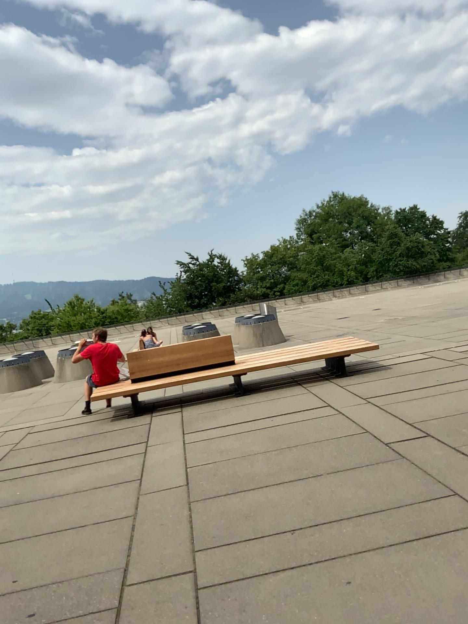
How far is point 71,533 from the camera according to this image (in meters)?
3.58

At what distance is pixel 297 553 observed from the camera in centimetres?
287

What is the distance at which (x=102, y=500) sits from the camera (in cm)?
409

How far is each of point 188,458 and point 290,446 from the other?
0.95 m

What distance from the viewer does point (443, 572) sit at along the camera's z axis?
248 cm

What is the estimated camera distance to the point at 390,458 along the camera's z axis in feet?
13.2

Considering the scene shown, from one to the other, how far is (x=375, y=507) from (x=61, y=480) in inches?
112

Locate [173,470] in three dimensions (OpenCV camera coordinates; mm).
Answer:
(-539, 1396, 4508)

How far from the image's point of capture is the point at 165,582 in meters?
2.79

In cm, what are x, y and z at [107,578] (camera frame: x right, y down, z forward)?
(-72, 151, 293)

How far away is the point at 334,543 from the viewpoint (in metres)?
2.91

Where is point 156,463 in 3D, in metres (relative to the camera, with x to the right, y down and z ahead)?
(-0.73, 1.41, 4.77)

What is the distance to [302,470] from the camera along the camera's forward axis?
13.3 feet

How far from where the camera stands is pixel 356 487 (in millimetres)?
3598
